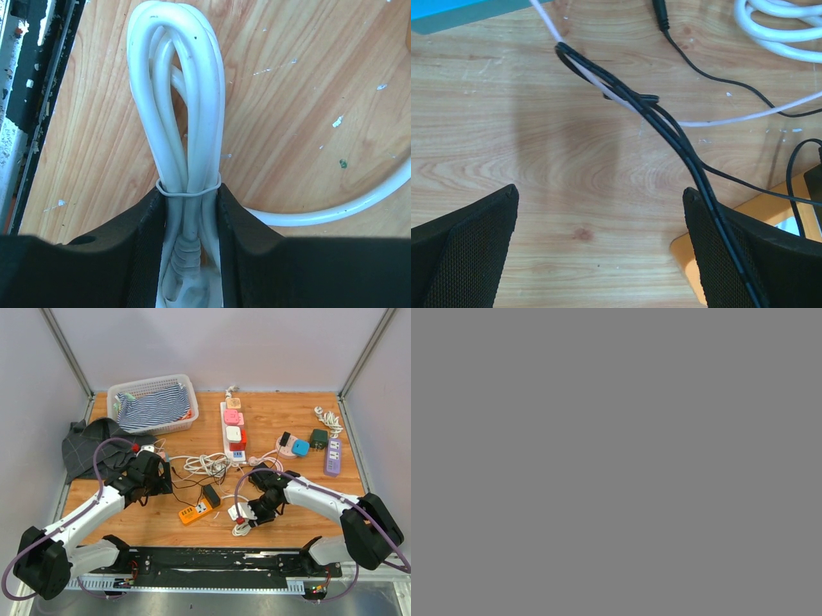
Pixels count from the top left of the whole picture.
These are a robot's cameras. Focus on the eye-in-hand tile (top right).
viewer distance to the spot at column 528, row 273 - 229 mm
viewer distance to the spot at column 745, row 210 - 239 mm
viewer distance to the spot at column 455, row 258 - 83 mm
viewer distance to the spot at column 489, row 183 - 207 mm
